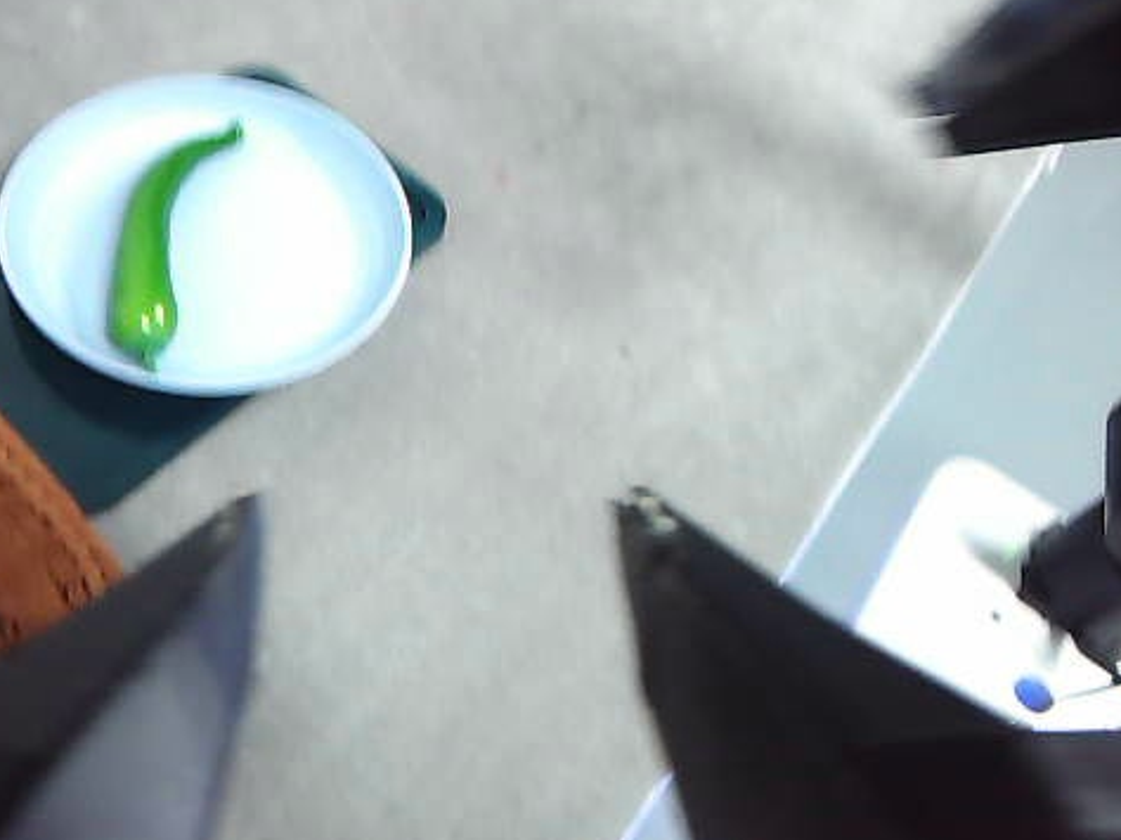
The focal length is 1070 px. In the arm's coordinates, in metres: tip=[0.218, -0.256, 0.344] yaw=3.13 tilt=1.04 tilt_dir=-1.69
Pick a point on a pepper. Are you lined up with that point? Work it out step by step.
Pepper: pixel (145, 308)
Spot straight below the gripper: below the image
Gap right in the image ≈ -0.091 m
Gap up in the image ≈ 0.249 m
Image right, in the arm's axes = (cos(yaw), sin(yaw)) = (cos(3.13), sin(3.13)) = (-1.000, 0.012)
Image up, in the arm's axes = (-sin(yaw), cos(yaw)) = (-0.012, -1.000)
Move = gap right · image right + gap up · image up = -0.091 · (-1.000, 0.012) + 0.249 · (-0.012, -1.000) = (0.088, -0.250) m
Goal = tip + move = (0.218, -0.256) + (0.088, -0.250) = (0.306, -0.506) m
Distance to move = √(0.088² + (-0.250)²) = 0.265 m
Lined up (within 0.02 m)? 0.265 ≥ 0.02, so no
